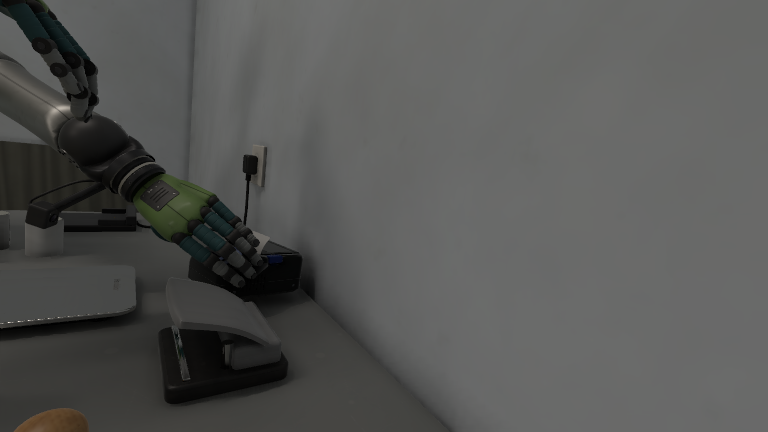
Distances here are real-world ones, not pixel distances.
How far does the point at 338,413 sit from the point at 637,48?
33.9cm

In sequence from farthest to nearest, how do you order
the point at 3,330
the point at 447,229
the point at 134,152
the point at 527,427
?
the point at 134,152, the point at 3,330, the point at 447,229, the point at 527,427

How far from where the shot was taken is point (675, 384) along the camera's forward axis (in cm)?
19.2

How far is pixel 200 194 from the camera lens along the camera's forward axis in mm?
475

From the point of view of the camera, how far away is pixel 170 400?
12.09 inches

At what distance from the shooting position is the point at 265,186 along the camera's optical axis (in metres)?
0.773

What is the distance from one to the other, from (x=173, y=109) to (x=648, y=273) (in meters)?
1.916

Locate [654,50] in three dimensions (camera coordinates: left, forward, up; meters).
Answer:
(-0.145, 0.202, 0.089)

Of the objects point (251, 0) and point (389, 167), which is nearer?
point (389, 167)

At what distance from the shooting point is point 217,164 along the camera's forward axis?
1199 mm

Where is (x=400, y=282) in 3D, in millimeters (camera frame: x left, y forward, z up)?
(-17, 386, -68)

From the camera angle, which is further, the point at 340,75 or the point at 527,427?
the point at 340,75

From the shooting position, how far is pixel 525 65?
0.880 feet

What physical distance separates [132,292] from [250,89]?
57.4 cm

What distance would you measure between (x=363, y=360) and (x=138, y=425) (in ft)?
0.681

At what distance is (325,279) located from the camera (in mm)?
531

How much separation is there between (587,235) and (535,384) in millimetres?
108

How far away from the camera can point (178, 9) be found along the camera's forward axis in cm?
163.2

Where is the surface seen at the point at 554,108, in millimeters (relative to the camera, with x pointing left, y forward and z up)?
(-113, 249, 71)

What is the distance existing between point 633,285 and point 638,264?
0.012 metres

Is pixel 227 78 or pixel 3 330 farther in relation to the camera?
pixel 227 78

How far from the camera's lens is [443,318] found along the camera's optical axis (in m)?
0.333

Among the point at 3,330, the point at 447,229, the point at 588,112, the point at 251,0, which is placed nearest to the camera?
the point at 588,112
